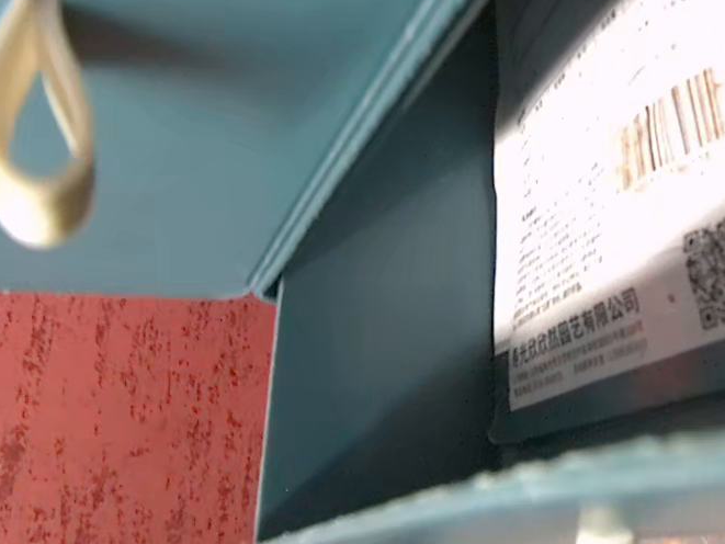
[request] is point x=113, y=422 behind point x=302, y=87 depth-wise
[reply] Yes.
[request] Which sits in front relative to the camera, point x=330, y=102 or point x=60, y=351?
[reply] point x=330, y=102
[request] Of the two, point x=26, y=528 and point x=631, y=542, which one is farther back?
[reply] point x=26, y=528
